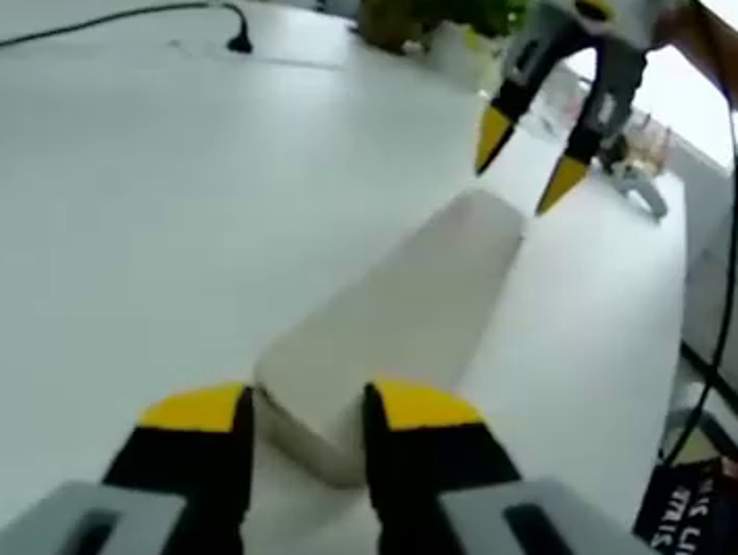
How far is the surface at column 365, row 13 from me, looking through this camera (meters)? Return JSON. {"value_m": 0.980}
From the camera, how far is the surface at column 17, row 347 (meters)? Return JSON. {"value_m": 0.115}
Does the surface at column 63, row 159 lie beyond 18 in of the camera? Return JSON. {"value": false}
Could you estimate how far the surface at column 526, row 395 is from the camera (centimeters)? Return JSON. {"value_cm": 20.3}
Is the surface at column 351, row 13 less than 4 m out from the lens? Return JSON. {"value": true}
